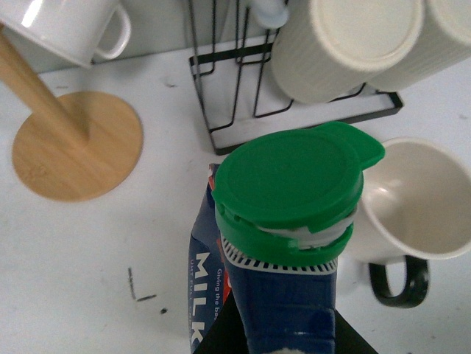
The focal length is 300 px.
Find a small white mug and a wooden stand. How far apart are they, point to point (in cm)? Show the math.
Small white mug: pixel (67, 25), depth ≈ 18.9 cm
Wooden stand: pixel (77, 151), depth ≈ 28.9 cm
Gap in the image plane ≈ 8.5 cm
Depth gap = 28.9 - 18.9 = 10.0 cm
Straight-line distance = √(gap in the image plane² + depth gap²) = √(8.5² + 10.0²) = 13.1 cm
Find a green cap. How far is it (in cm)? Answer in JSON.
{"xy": [291, 178], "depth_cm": 6.3}
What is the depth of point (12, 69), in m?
0.196
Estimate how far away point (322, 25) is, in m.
0.177
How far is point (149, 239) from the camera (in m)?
0.273
